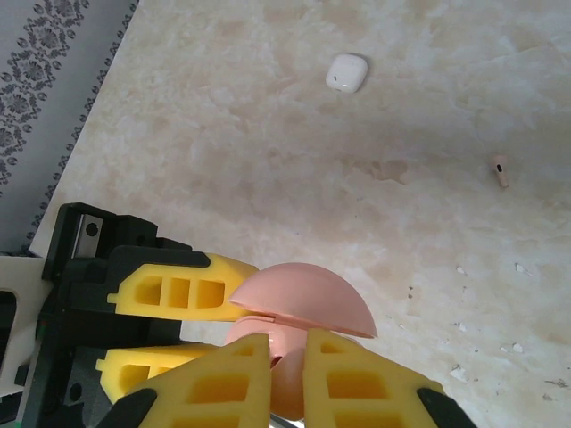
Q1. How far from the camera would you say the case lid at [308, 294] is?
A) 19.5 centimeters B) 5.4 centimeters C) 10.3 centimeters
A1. C

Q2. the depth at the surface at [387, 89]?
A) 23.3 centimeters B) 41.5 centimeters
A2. B

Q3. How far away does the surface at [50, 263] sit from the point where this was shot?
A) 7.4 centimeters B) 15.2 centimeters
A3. B

